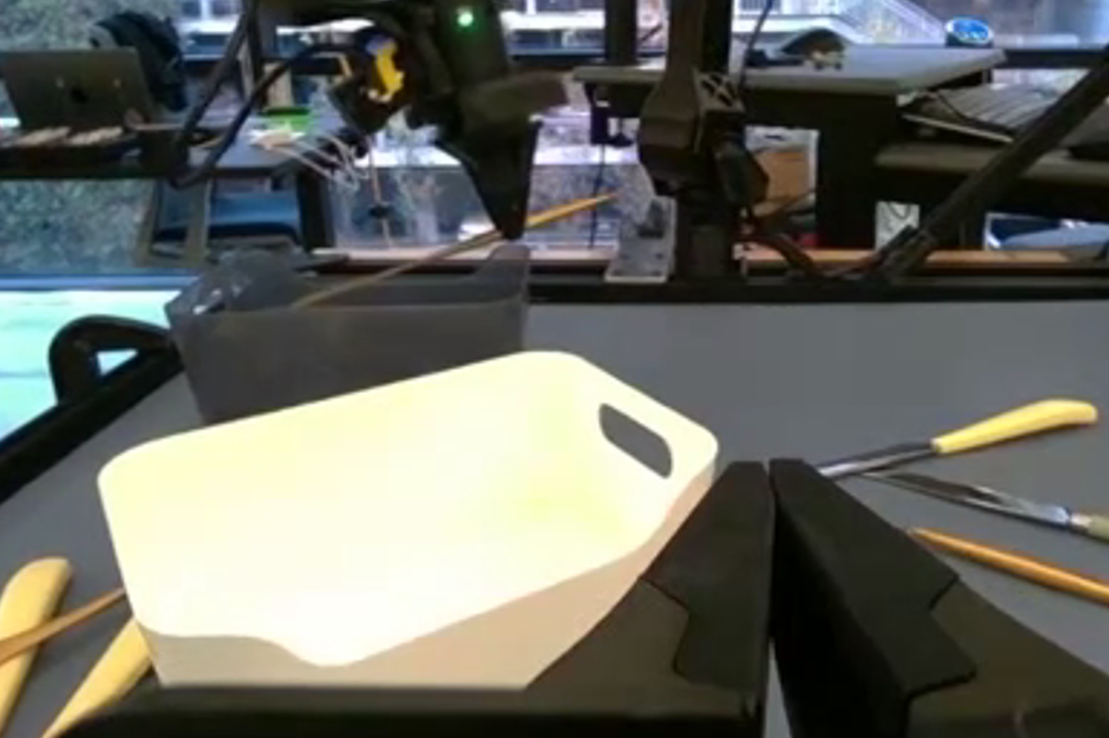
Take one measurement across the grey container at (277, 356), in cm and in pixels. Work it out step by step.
True span ≈ 20.6 cm
Edge pixels: (181, 351), (530, 270)
Span in the image = √((530 - 181)² + (351 - 270)²) = 358 px
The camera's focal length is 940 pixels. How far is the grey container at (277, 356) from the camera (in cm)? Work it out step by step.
Distance from the camera = focal length × true span / span in the image = 940 × 20.6 / 358 = 54.1 cm
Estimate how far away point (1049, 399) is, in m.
0.587
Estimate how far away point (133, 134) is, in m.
2.095
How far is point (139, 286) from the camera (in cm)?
345.0
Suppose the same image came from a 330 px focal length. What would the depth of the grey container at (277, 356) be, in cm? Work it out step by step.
Distance from the camera = focal length × true span / span in the image = 330 × 20.6 / 358 = 19.0 cm
